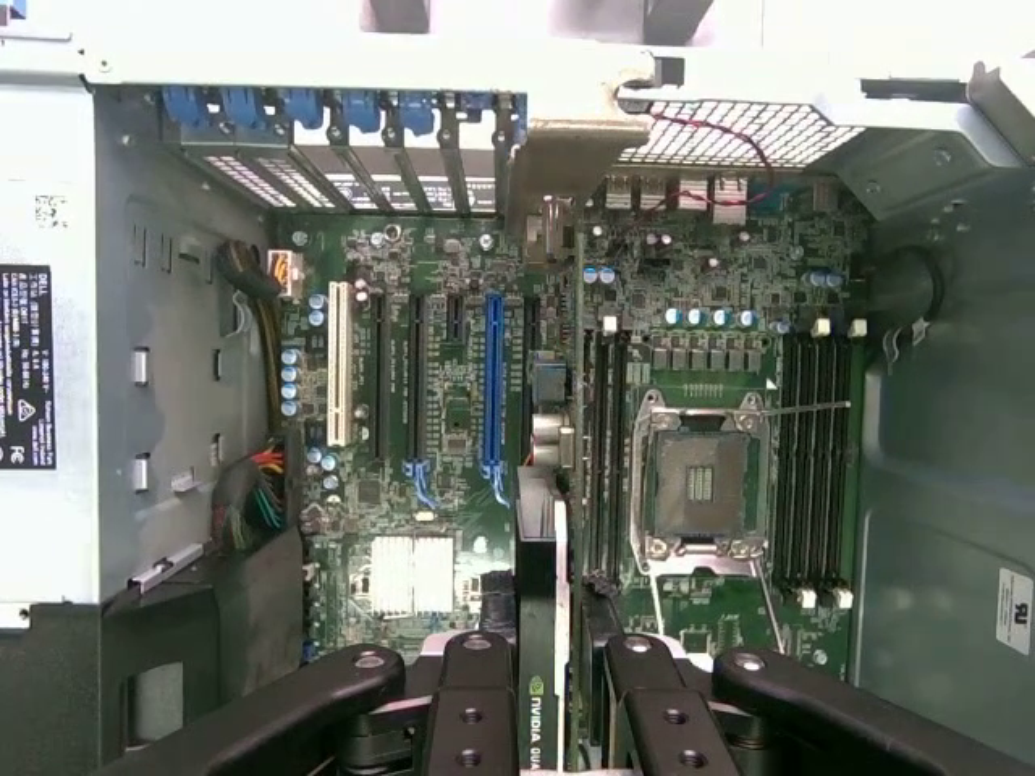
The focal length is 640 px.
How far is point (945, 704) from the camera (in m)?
0.28
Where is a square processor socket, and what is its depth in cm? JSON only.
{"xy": [699, 468], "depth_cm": 35.2}
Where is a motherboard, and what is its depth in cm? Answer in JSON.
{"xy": [673, 364], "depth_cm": 34.6}
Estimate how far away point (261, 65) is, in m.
0.19
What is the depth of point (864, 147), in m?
0.27
